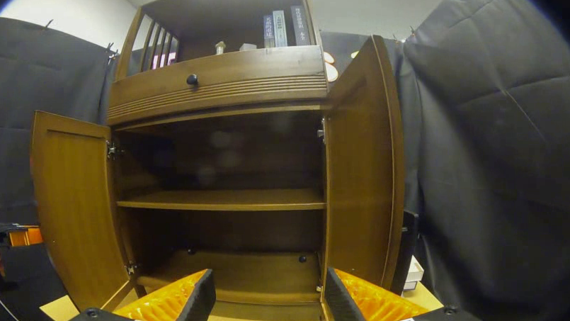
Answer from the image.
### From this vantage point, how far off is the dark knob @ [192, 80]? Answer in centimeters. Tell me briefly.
That's 44.6 cm.

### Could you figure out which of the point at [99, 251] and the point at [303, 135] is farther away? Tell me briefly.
My answer is the point at [303, 135].

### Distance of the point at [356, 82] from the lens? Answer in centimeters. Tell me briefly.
Around 22.9 cm.

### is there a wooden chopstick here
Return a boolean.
False

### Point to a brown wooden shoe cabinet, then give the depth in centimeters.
[221, 83], 46.2 cm

